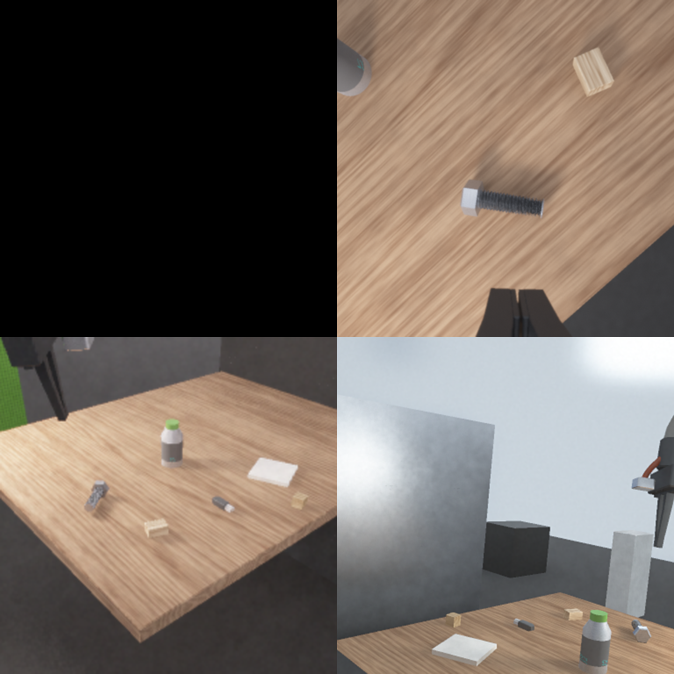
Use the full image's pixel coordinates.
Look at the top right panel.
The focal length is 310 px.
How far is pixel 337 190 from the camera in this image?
349mm

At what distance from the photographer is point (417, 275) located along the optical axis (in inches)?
12.97

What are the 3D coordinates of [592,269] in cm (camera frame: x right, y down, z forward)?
(8.5, 10.0, 30.5)

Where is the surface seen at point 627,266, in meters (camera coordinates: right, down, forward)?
(0.342, 0.273, 0.864)

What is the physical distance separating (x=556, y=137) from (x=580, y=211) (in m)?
0.079

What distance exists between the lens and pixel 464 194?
11.67 inches

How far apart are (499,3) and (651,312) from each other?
0.869 meters

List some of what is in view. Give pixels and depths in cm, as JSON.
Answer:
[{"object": "block", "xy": [592, 72], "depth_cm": 29.9}, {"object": "bolt", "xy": [496, 201], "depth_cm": 29.8}]

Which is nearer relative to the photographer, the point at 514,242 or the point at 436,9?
the point at 514,242

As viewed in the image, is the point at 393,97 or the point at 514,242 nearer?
the point at 514,242

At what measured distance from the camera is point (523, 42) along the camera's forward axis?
33.1 centimetres

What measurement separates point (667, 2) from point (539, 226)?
261mm

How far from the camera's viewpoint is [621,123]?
1.020 feet

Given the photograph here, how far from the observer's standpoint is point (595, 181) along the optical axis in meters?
0.310

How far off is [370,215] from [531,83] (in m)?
0.227

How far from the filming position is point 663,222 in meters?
0.299

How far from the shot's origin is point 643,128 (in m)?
0.307
